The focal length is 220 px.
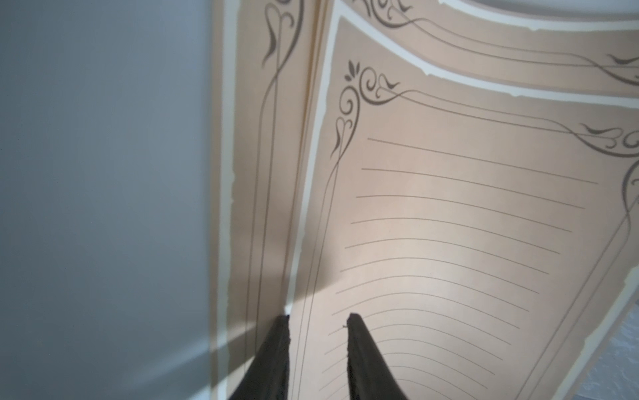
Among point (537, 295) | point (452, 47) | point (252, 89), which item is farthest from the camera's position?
point (537, 295)

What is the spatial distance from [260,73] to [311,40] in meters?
0.019

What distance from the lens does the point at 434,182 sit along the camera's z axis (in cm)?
12.0

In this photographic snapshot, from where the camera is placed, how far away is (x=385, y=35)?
0.084 m

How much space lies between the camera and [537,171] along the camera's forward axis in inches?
4.56

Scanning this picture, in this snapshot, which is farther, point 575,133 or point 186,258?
point 575,133

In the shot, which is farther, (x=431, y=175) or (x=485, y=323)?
(x=485, y=323)

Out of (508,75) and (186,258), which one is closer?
(186,258)

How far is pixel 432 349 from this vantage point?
150 millimetres

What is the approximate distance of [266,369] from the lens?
0.218 feet

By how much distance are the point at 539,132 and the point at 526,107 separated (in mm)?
14

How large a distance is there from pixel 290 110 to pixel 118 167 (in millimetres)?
47

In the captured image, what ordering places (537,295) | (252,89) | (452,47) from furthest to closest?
(537,295)
(452,47)
(252,89)

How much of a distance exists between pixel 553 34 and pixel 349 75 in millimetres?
102

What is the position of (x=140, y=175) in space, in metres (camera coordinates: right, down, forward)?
(-0.043, -0.005, 0.053)

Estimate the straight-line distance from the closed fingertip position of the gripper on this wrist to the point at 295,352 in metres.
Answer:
0.024

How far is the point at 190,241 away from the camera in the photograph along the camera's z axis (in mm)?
65

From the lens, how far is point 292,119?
0.073 m

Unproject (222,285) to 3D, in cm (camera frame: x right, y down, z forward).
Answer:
(-3.2, 2.8, 7.6)

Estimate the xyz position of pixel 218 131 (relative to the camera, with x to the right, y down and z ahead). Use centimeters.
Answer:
(-2.7, -1.7, 6.1)

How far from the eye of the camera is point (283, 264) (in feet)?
0.291

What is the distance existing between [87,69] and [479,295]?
189mm

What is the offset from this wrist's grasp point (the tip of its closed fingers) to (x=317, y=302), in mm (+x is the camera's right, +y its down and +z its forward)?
(-1, -5, 11)

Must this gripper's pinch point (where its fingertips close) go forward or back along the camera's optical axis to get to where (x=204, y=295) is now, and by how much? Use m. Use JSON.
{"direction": "back", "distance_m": 0.023}

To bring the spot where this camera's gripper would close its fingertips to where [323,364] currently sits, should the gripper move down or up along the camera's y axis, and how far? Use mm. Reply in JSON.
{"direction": "down", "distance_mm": 33}

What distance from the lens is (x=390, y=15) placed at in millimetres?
82

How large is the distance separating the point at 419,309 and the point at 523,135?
10.9 centimetres
